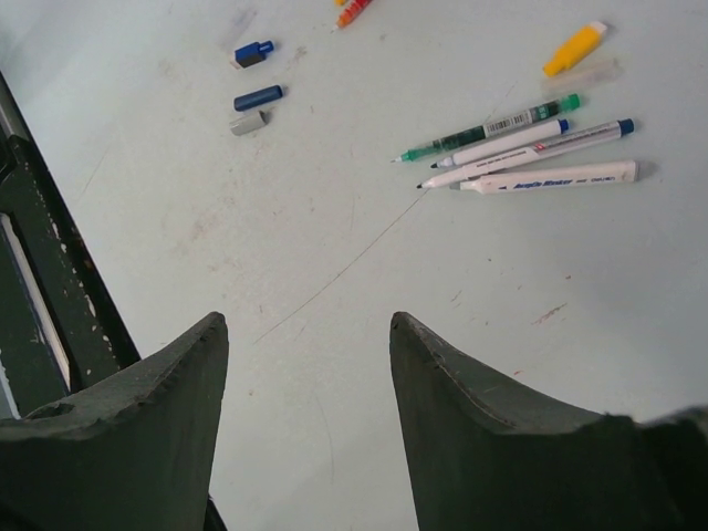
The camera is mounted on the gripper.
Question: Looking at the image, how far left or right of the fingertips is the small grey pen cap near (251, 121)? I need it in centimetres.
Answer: left 5 centimetres

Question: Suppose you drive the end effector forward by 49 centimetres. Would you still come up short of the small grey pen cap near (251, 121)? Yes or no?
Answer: no

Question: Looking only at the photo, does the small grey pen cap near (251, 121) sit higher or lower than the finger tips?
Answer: higher

